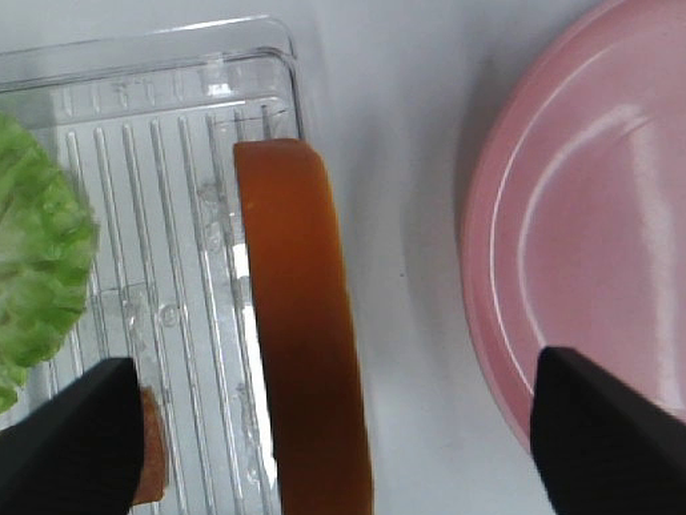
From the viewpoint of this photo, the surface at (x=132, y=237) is 25.7 cm away.
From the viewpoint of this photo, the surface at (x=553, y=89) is 23.8 cm away.
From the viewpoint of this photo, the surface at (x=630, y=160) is 25.0 cm away.
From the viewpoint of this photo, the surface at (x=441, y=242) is 25.7 cm away.
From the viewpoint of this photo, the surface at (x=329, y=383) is 12.3 cm away.
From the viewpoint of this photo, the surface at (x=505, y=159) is 24.0 cm away.
